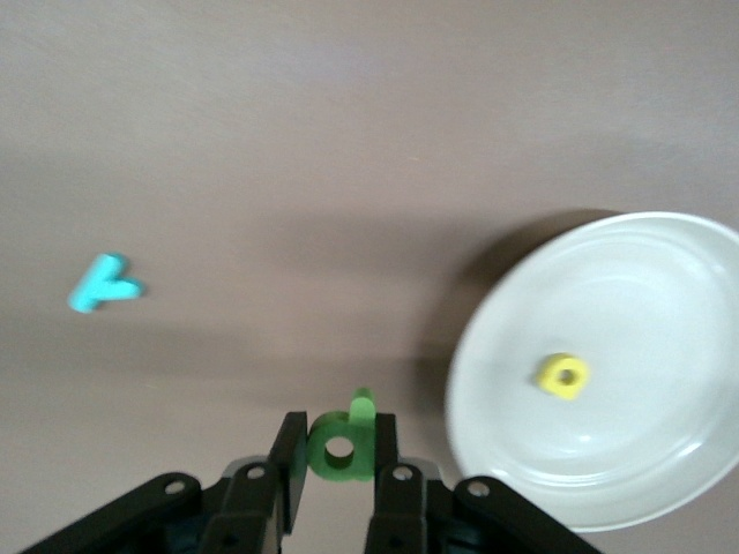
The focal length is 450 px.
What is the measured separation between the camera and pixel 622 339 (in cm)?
26.2

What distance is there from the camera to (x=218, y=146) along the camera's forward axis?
0.706ft

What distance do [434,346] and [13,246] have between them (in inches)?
8.79

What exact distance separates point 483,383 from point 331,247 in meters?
0.116

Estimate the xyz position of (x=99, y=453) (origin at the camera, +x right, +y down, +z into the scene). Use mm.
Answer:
(-157, 101, 255)

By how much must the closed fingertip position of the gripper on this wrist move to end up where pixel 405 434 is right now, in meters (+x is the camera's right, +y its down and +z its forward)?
(0.031, 0.035, 0.106)

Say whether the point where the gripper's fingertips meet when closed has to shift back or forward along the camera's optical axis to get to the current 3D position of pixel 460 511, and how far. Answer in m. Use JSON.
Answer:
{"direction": "back", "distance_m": 0.057}

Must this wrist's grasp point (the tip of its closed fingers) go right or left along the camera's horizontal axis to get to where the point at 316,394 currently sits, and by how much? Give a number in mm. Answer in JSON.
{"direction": "left", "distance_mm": 21}

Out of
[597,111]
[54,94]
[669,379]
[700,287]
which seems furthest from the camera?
[669,379]

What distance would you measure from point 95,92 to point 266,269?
112 millimetres

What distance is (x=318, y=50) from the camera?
208 millimetres

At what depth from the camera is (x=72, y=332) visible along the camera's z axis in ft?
0.768

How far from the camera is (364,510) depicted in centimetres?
28.4

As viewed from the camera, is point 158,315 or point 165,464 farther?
point 165,464

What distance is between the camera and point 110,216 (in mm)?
219

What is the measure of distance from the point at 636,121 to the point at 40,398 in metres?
0.353

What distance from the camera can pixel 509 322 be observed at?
0.811ft

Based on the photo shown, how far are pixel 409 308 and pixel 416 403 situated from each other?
60 millimetres

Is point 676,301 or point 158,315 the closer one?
point 158,315

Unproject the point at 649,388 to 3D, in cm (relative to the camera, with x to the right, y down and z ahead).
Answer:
(17.1, 6.8, 27.4)

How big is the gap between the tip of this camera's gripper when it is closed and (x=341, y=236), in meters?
0.108

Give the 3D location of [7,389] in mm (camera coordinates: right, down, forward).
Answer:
(-197, 60, 239)

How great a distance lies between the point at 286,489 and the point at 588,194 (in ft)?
0.687

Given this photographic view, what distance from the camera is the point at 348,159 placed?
22.3 centimetres

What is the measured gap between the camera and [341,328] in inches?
9.74

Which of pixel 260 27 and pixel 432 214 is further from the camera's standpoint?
pixel 432 214

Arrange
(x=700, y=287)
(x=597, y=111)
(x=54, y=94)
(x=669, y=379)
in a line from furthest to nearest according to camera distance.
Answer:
(x=669, y=379) → (x=700, y=287) → (x=597, y=111) → (x=54, y=94)
